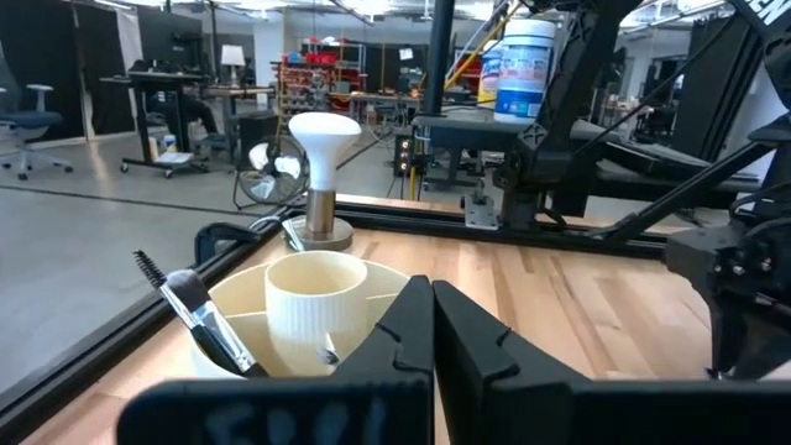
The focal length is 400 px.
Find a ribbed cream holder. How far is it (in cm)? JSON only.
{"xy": [314, 278], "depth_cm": 26.8}
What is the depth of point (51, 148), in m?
4.18
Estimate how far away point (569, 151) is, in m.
0.54
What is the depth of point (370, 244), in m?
0.58
